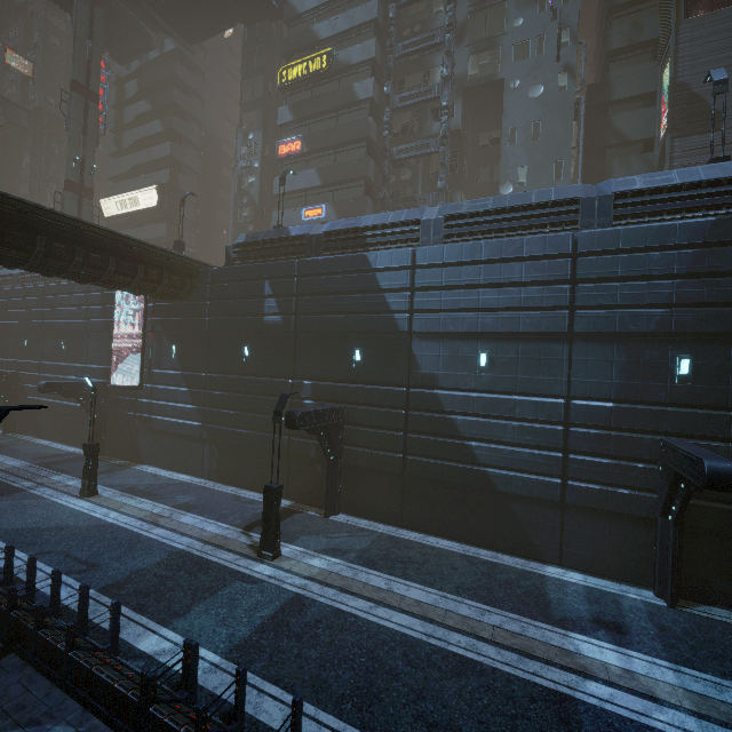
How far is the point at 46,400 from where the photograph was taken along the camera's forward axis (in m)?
27.8

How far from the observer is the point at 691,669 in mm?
8586

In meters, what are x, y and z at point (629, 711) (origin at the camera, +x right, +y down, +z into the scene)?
(5.32, 6.99, 7.39)

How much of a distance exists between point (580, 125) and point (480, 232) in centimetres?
1738

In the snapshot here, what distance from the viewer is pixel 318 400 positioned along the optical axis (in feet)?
57.7

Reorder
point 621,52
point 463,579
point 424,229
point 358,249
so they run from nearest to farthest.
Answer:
point 463,579
point 424,229
point 358,249
point 621,52

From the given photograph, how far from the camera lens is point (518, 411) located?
13562mm

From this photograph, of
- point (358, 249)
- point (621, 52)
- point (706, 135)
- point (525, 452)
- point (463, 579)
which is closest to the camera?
point (463, 579)

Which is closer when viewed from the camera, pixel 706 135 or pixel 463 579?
pixel 463 579

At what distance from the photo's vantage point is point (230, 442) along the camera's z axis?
64.4ft

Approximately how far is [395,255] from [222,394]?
38.8ft

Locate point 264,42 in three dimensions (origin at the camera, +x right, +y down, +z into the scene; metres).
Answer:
(-9.51, -30.35, 34.38)

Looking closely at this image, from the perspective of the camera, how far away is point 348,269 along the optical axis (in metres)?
16.9

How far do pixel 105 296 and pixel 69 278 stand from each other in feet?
28.7

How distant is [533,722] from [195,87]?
190ft

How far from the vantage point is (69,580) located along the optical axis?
10711mm

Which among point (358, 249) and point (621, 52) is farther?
point (621, 52)

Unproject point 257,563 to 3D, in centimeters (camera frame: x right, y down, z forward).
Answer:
(-361, 660, 1223)

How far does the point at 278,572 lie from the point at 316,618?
8.37 ft

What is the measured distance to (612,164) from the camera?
24.6 m

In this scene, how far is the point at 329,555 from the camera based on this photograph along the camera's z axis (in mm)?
12953

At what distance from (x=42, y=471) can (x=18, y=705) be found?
1777 cm
